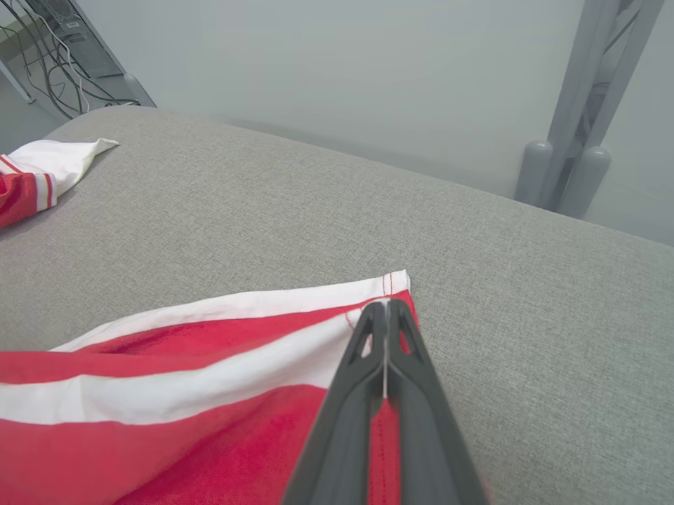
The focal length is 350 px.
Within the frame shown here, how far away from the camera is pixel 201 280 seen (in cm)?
29.1

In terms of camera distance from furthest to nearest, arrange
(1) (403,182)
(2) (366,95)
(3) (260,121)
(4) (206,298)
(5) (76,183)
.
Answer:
(3) (260,121)
(2) (366,95)
(5) (76,183)
(1) (403,182)
(4) (206,298)

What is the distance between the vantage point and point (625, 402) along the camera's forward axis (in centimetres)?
18.9

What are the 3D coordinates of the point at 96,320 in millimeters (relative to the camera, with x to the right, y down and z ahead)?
(-183, 52, 285)

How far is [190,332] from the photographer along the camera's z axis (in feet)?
0.829

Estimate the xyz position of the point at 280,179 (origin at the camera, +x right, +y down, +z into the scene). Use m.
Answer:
(-0.057, -0.075, 0.366)

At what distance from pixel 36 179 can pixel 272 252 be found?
10.35 inches

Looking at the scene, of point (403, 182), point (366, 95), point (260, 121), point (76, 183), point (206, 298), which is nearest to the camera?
point (206, 298)

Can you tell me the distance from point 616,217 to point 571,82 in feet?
0.804

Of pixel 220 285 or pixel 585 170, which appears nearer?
pixel 220 285

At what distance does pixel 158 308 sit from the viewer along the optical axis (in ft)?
0.916

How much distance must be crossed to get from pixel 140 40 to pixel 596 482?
38.63 inches

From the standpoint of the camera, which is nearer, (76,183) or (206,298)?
(206,298)

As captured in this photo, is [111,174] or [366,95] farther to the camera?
[366,95]

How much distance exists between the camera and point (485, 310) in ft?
0.784

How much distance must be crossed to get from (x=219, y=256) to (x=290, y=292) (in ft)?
0.271

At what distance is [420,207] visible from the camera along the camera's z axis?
31.5 centimetres

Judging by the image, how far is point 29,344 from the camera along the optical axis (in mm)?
285

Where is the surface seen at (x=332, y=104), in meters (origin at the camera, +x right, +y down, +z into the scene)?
(-0.008, -0.264, 0.621)

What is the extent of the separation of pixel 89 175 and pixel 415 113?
44.2 centimetres

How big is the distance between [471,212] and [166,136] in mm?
386

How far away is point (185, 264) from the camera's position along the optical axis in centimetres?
30.5

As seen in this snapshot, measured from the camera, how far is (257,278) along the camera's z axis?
284 mm
